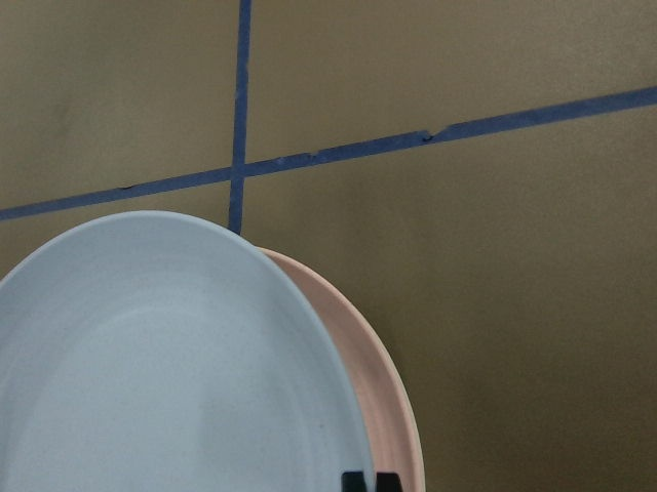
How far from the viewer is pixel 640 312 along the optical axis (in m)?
0.22

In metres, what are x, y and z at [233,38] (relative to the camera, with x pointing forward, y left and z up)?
(0.368, 0.075, 0.160)

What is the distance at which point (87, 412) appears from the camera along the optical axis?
8.49 inches

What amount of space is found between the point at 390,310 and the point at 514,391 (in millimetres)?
73

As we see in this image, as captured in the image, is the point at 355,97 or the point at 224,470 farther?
the point at 355,97

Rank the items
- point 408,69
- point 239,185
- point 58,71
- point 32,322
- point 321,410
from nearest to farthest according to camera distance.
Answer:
1. point 321,410
2. point 32,322
3. point 408,69
4. point 239,185
5. point 58,71

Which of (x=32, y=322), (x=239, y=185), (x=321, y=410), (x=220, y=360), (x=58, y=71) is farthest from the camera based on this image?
(x=58, y=71)

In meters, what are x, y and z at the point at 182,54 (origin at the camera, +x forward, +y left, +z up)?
(0.385, 0.120, 0.154)

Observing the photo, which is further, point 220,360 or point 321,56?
point 321,56

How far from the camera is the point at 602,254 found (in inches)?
9.11

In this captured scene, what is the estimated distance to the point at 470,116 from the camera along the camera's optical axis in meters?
0.28

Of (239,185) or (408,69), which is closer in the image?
(408,69)

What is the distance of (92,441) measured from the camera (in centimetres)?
21.2

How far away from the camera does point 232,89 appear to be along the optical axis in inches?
13.93

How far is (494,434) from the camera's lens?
22.6cm

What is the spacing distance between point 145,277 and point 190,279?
23mm

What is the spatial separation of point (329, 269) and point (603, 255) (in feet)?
0.47

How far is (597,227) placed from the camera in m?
0.23

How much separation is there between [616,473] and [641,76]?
0.20 metres

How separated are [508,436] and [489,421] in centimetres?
1.0

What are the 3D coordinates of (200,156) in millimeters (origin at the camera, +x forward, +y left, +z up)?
(345, 94, 64)

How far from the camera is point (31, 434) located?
0.22m

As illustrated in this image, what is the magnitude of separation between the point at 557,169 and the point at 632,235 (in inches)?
1.91
